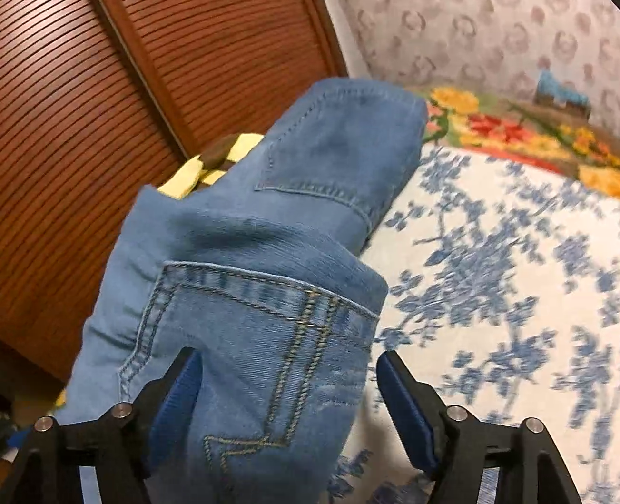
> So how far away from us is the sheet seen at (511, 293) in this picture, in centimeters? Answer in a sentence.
The depth is 14.7 cm.
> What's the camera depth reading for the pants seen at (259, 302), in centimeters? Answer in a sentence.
It's roughly 10.7 cm from the lens.
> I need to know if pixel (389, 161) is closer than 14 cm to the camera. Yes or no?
No.
